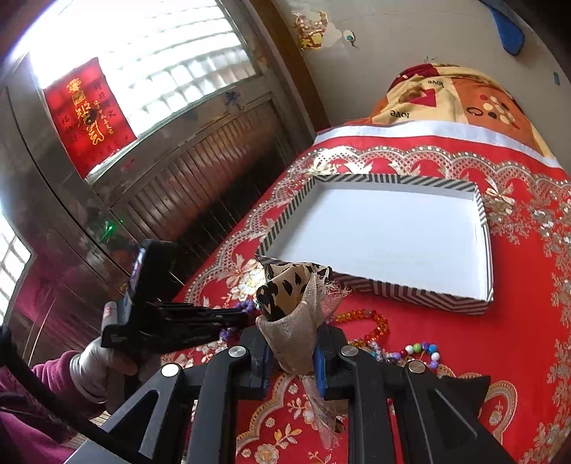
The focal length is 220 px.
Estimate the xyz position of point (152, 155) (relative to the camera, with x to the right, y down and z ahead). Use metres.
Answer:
(-0.315, -0.229, 0.405)

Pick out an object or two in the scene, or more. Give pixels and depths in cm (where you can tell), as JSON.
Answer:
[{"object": "orange bead bracelet", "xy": [368, 321]}, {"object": "patterned blanket", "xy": [446, 99], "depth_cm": 35.5}, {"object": "multicolour bead bracelet", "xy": [421, 352]}]

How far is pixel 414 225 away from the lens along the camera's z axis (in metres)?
0.299

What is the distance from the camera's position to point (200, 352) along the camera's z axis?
0.299 meters

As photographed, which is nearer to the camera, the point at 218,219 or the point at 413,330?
the point at 413,330

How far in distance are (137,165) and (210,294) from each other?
1.109ft

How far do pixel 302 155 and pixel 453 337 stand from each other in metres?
0.577

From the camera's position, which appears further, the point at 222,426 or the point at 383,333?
the point at 383,333

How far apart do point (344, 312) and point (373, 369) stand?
7.97 inches

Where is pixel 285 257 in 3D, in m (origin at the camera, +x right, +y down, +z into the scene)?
(-0.003, 0.007, 0.362)

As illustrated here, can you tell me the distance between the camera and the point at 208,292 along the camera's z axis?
386 millimetres

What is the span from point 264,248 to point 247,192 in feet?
1.219

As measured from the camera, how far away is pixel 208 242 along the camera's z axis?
59.2cm

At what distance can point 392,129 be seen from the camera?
0.438m

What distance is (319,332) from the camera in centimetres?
9.0

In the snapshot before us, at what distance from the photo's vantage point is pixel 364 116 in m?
0.730

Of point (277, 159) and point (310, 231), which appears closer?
point (310, 231)

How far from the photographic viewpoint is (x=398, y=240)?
296 millimetres
